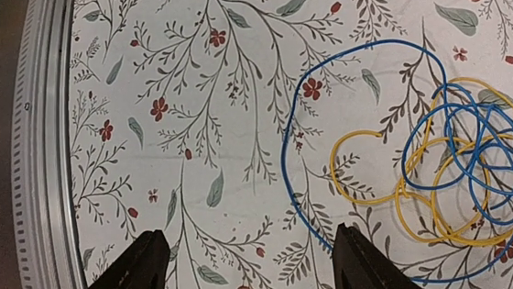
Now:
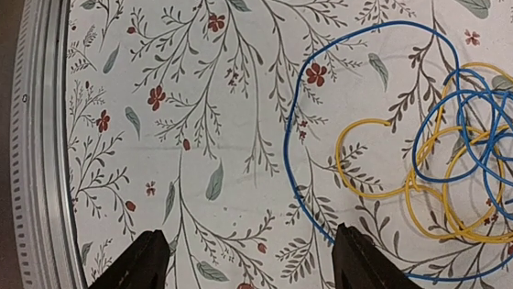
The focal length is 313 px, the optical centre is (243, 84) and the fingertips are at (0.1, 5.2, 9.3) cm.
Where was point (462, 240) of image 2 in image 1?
[450, 244]
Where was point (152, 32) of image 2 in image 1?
[155, 45]
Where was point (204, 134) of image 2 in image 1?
[206, 144]
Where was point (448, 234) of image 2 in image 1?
[436, 238]
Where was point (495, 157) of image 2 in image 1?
[480, 166]
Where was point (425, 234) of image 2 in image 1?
[415, 238]
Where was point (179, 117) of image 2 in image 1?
[181, 128]
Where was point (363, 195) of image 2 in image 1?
[356, 202]
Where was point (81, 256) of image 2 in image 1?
[82, 261]
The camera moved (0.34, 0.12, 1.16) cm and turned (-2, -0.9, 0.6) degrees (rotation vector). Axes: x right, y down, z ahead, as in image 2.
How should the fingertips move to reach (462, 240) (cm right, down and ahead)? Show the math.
In image 1: (450, 244)
Lens distortion: large, but it mostly cancels out here
With the camera's turn undone = (450, 244) rotated by (2, 0.9, -0.6) degrees = (455, 230)
Shift in y = 230 - 240 = -10 px
Pixels from centre = 230 - 84 = 146 px
Depth = (focal length * move down - pixels from centre * move ahead) / shift = (313 * 0.12 - 146 * 1.16) / (-10) = (37.56 - 169.36) / (-10) = -131.8 / (-10) = 13.2 cm
Right of the camera ~ 12.4 cm
Down from the camera ~ 8.8 cm
Offset = (right, down, depth) - fingertips = (12.4, 8.8, 13.2) - (0.1, 5.2, 9.3) = (12.3, 3.6, 3.9) cm
Would closing now pinch that exact spot? no
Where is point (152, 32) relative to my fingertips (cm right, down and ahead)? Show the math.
In image 1: (155, 45)
Lens distortion: small
With the camera's turn undone = (155, 45) rotated by (2, 0.9, -0.6) degrees = (159, 35)
Shift in x = 159 - 152 = 7 px, too small to triangulate
Estimated depth ~ 25.8 cm
Right of the camera ~ -7.8 cm
Down from the camera ~ -4.5 cm
Offset = (right, down, depth) - fingertips = (-7.8, -4.5, 25.8) - (0.1, 5.2, 9.3) = (-7.9, -9.7, 16.5) cm
Would closing now pinch that exact spot? no
